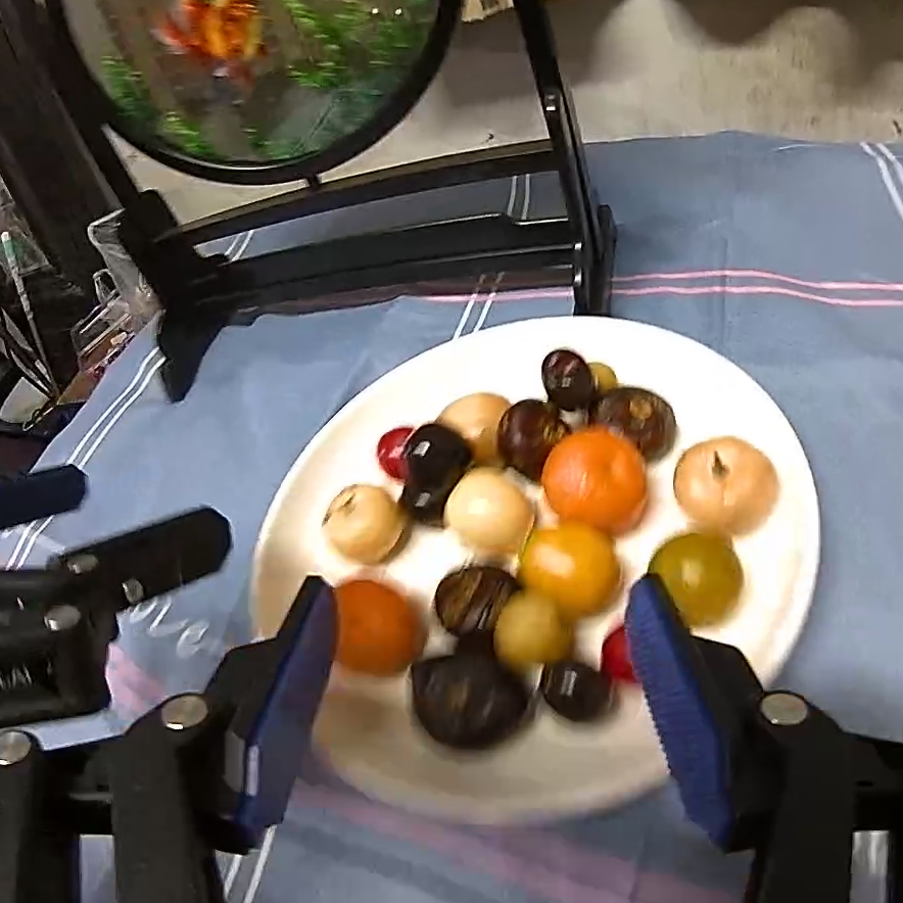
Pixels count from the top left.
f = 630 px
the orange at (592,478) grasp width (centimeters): 4.4
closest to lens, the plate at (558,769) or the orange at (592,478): plate
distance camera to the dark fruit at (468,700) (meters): 0.220
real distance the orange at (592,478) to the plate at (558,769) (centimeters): 11.6
